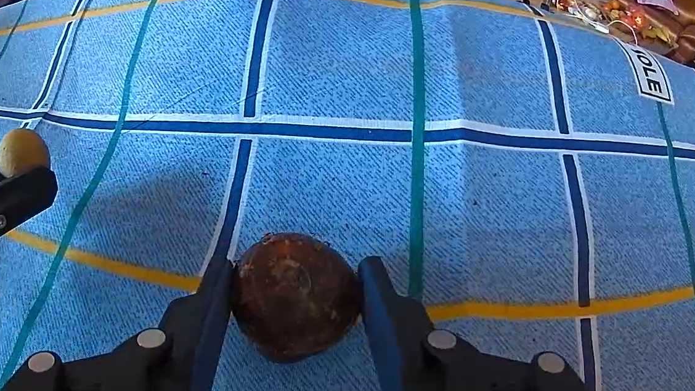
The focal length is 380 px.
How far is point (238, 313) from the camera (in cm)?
10.8
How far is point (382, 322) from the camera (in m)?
0.09
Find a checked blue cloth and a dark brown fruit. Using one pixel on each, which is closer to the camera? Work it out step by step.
Checked blue cloth: at (411, 88), depth ≈ 16.6 cm
Dark brown fruit: at (296, 296), depth ≈ 10.6 cm
Compare the depths: 10.6 < 16.6
Answer: dark brown fruit
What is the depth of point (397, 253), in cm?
14.1
